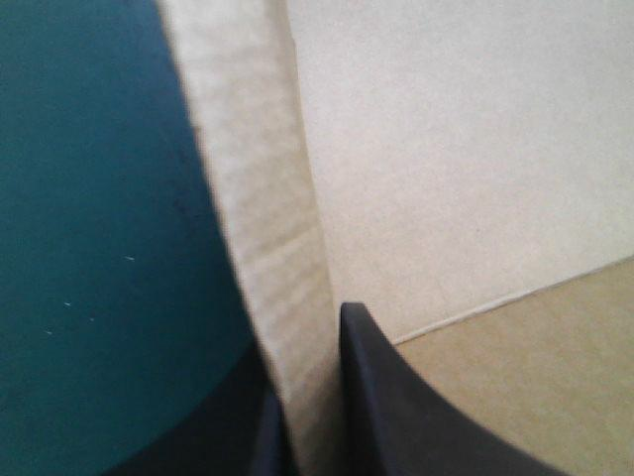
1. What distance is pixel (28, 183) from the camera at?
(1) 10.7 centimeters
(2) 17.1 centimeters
(2) 17.1 centimeters
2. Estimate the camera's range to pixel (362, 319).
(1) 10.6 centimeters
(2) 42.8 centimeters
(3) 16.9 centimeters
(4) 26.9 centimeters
(1) 10.6 centimeters
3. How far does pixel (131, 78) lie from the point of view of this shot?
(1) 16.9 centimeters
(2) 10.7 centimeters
(1) 16.9 centimeters
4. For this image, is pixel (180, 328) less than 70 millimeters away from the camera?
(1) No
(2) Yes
(1) No
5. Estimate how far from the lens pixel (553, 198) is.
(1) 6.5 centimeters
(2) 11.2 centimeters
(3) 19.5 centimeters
(3) 19.5 centimeters
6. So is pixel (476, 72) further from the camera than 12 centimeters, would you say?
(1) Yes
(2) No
(1) Yes
